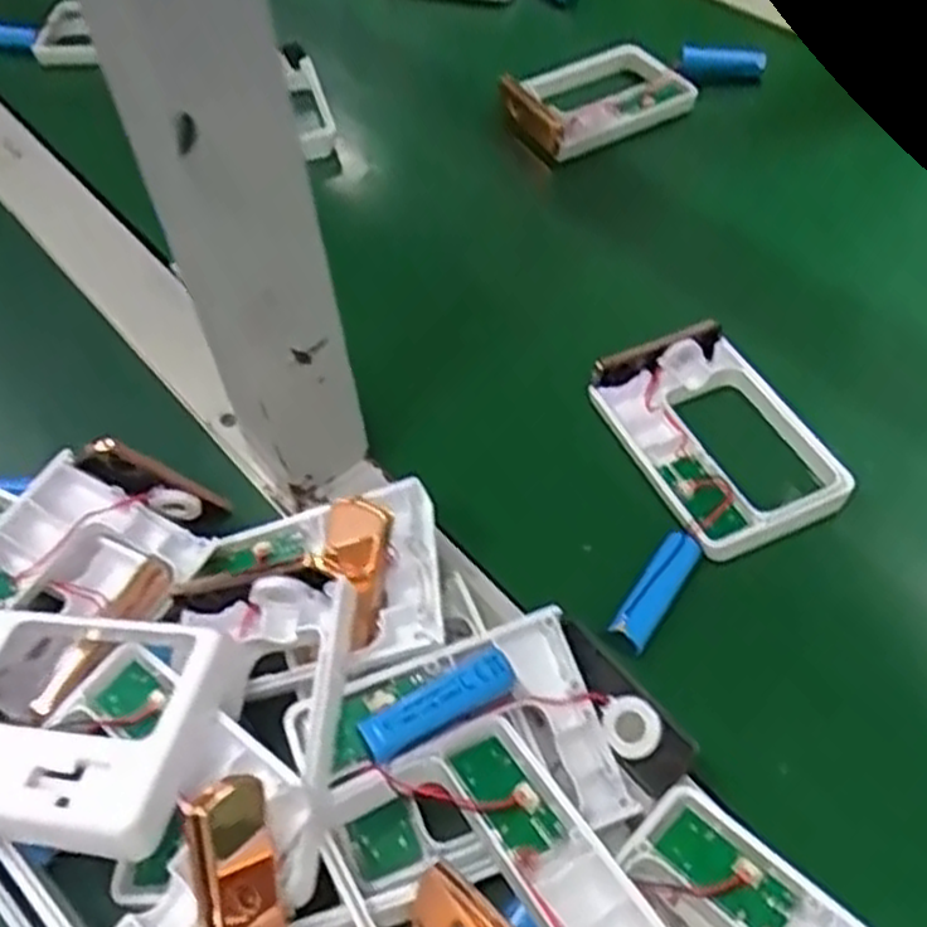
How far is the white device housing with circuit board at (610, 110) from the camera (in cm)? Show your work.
Edges: (517, 127), (692, 82)
True size: about 10.4 cm
Size in pixels = sqrt((692 - 517)^2 + (127 - 82)^2) = 181 px
Focal length: about 950 px
Distance from the camera = focal length * true size / size in pixels = 950 * 10.4 / 181 = 54.6 cm
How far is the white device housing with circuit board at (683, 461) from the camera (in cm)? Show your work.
Edges: (645, 343), (793, 533)
True size: about 9.8 cm
Size in pixels = sqrt((793 - 645)^2 + (533 - 343)^2) = 241 px
Distance from the camera = focal length * true size / size in pixels = 950 * 9.8 / 241 = 38.6 cm
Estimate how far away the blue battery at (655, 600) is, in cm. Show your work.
Edges: (690, 536), (625, 639)
True size: about 4.5 cm
Size in pixels = sqrt((690 - 625)^2 + (639 - 536)^2) = 122 px
Distance from the camera = focal length * true size / size in pixels = 950 * 4.5 / 122 = 35.0 cm
